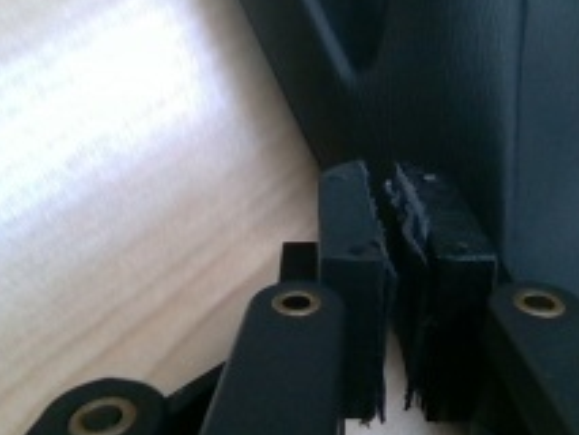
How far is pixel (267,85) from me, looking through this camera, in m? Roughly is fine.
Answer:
0.14
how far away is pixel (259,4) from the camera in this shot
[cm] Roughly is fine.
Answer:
12
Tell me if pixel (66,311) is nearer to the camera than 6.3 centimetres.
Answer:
no
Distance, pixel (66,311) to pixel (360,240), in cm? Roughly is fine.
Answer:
7
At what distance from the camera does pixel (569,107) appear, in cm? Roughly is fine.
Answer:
16
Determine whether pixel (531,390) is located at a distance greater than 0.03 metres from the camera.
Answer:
yes
